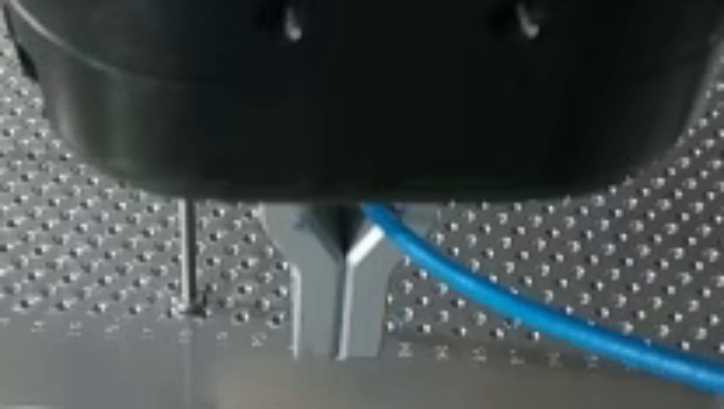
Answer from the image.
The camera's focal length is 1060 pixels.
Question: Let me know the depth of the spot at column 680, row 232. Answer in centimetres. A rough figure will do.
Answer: 66 centimetres.

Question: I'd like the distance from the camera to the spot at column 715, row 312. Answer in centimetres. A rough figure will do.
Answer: 62 centimetres.

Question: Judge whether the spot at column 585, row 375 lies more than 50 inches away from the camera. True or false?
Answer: False.

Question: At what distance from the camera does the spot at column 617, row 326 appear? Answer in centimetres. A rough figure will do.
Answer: 60 centimetres.

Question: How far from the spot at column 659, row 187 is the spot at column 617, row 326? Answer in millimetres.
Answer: 124 millimetres.

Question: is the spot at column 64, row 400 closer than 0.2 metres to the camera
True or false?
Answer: False.

